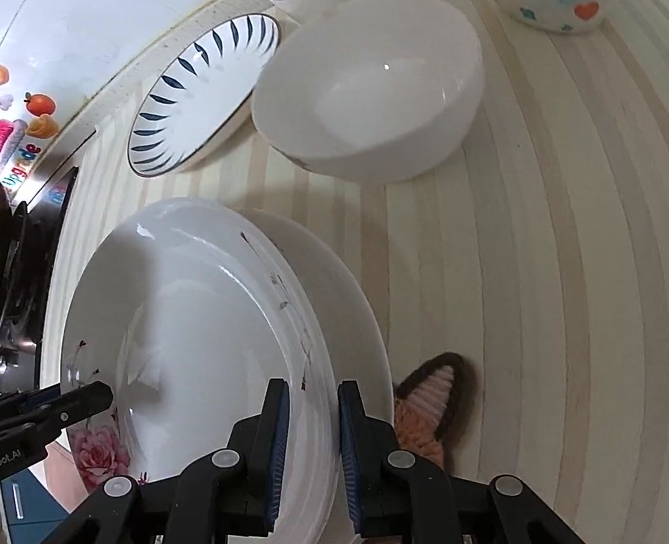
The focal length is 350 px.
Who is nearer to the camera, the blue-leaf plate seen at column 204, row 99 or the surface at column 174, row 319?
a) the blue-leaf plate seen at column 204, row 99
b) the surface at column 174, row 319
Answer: b) the surface at column 174, row 319
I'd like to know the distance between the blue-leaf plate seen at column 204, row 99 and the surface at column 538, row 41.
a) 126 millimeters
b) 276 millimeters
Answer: b) 276 millimeters
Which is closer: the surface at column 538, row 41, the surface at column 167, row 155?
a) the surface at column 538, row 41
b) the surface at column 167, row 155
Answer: a) the surface at column 538, row 41
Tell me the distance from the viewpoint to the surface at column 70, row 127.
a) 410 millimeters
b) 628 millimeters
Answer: a) 410 millimeters
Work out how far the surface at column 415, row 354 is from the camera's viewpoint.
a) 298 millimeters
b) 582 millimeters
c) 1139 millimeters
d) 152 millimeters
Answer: d) 152 millimeters
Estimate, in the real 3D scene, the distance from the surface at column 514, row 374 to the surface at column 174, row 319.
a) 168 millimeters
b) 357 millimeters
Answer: a) 168 millimeters
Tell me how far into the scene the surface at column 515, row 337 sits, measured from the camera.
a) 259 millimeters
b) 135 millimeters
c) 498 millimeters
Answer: b) 135 millimeters
